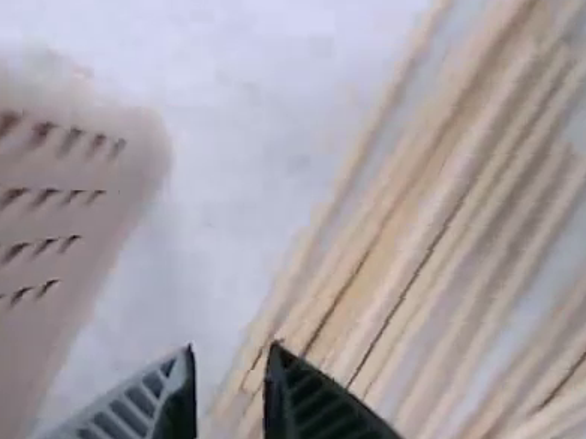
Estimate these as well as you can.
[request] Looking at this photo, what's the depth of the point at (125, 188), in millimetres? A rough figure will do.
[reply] 224
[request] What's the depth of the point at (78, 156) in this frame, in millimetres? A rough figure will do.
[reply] 183
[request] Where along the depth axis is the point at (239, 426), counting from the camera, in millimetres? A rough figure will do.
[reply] 236
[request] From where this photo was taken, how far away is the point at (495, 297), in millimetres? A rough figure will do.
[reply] 223
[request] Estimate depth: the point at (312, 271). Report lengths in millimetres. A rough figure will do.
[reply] 233
